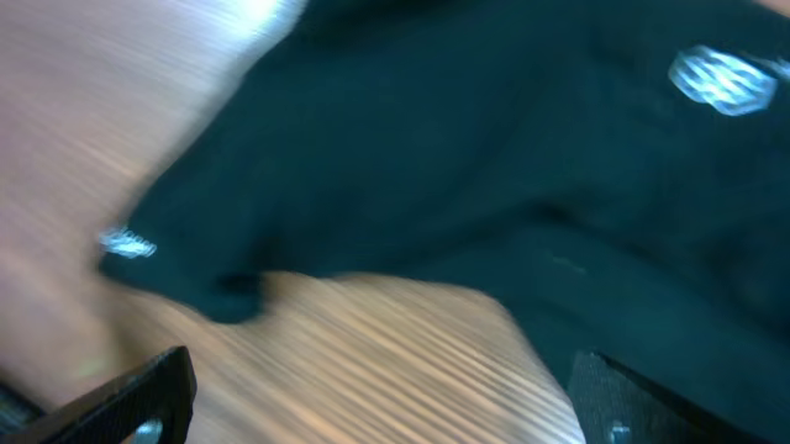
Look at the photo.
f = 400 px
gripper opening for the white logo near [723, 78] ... 0.024 metres
